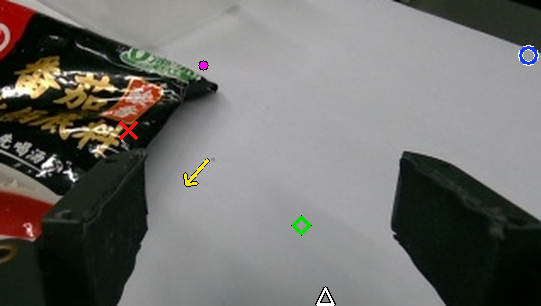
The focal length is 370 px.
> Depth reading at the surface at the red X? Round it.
16 cm
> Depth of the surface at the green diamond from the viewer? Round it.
18 cm
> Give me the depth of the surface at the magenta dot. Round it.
25 cm
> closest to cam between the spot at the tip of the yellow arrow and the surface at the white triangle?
the surface at the white triangle
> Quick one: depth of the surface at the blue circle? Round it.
36 cm
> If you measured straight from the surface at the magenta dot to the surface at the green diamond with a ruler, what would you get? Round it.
14 cm
